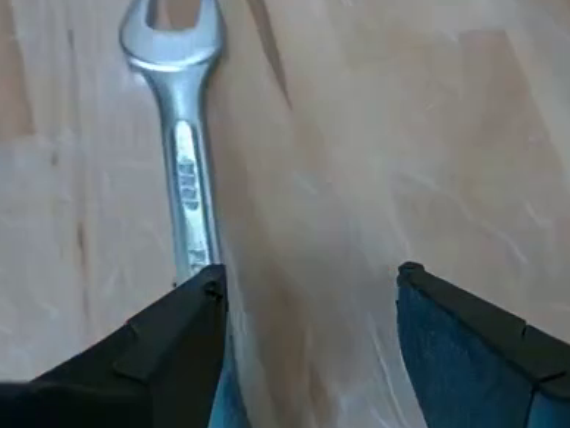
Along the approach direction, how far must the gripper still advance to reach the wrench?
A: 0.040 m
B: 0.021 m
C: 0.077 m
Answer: A
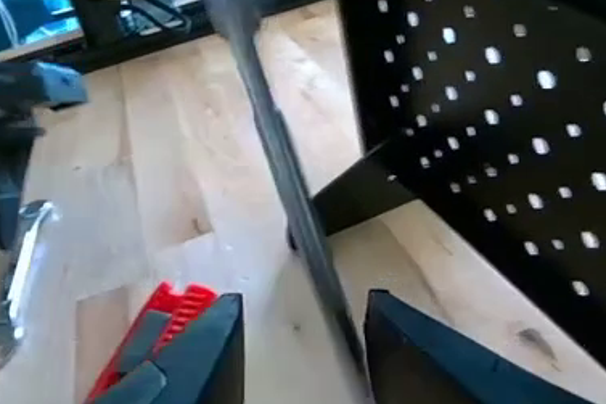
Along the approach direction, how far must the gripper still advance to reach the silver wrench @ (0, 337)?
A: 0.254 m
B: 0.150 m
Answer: B
